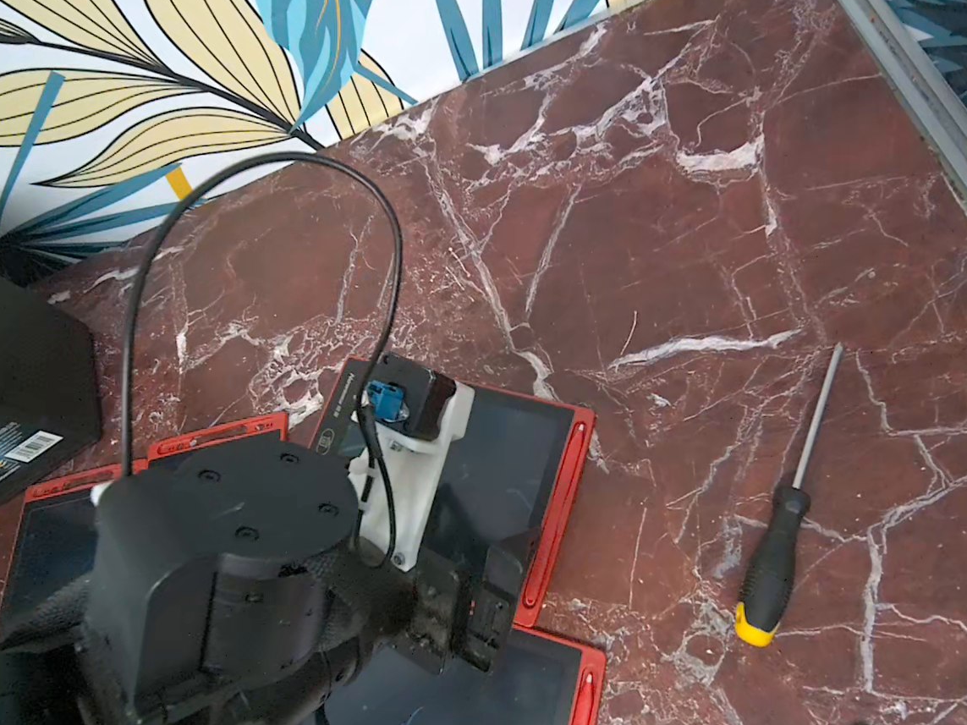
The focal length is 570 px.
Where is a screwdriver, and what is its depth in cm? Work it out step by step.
Location: (772, 568)
Edge pixels: (751, 644), (826, 369)
Apparent size = sqrt((826 - 751)^2 + (644 - 369)^2) = 285 px
Physical size: about 17.1 cm
Distance = focal length * physical size / apparent size = 570 * 17.1 / 285 = 34.2 cm
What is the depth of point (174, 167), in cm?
59.1
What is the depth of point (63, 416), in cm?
50.5
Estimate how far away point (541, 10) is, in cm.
54.8
